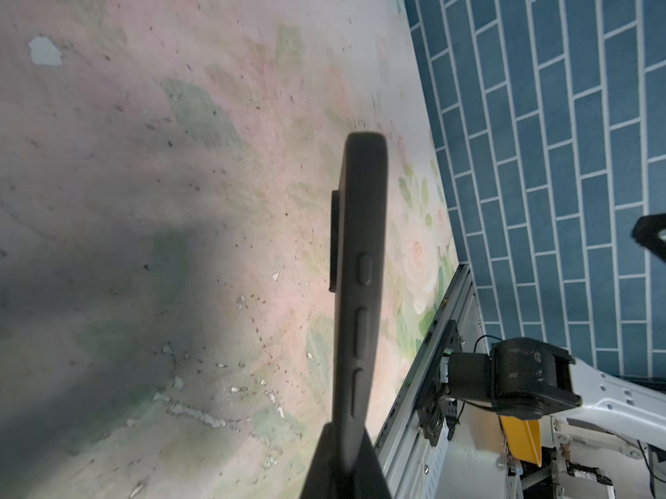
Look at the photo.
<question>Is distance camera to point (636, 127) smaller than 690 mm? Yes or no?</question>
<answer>yes</answer>
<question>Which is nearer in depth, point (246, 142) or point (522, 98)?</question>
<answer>point (246, 142)</answer>
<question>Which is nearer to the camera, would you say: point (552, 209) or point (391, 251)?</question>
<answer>point (391, 251)</answer>
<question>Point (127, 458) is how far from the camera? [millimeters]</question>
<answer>114 mm</answer>
